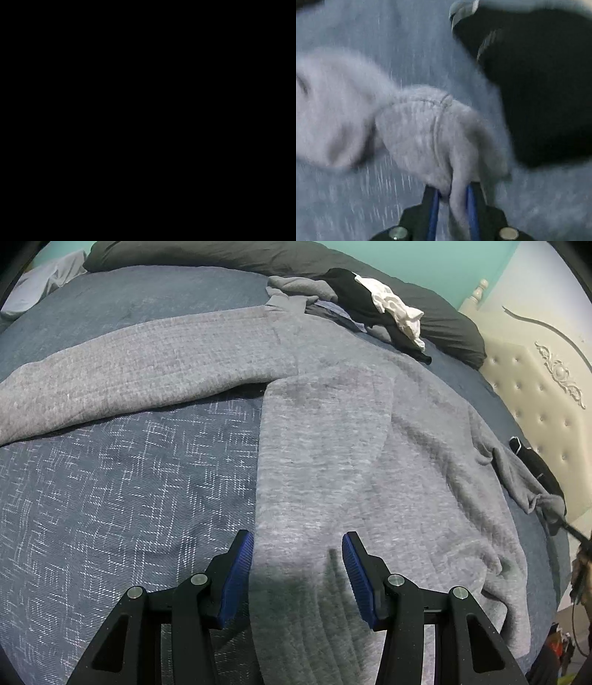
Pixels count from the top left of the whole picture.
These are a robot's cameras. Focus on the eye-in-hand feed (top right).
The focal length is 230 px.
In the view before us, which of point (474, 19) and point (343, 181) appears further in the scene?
point (474, 19)

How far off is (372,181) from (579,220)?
18.2 centimetres

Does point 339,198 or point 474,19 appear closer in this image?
point 339,198

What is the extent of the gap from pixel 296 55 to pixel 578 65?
412 millimetres

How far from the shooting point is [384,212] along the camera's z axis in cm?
17.4

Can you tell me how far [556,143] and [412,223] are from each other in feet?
0.44

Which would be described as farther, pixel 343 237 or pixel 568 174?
pixel 568 174

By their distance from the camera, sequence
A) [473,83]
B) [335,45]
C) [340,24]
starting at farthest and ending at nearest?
[340,24]
[335,45]
[473,83]

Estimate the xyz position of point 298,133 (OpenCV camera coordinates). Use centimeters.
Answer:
(-15.4, 1.2, 21.0)

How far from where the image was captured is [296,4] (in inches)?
17.92

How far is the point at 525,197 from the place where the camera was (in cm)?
17.6

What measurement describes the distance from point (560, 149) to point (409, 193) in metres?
0.13

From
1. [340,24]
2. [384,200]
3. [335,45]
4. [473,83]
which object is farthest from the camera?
[340,24]

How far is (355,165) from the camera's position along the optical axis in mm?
203

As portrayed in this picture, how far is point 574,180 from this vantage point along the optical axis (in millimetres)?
179

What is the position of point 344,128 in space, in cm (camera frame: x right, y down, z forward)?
(-9.4, 0.8, 20.8)

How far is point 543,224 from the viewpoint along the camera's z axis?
6.28 inches

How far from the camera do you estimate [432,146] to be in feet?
0.45

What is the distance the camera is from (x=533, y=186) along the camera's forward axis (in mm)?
181

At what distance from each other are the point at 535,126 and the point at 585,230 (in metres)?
0.10

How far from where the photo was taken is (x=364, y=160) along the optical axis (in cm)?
20.7

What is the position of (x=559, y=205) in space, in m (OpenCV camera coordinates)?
(0.097, 0.071, 0.168)

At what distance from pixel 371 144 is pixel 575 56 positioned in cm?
21.3
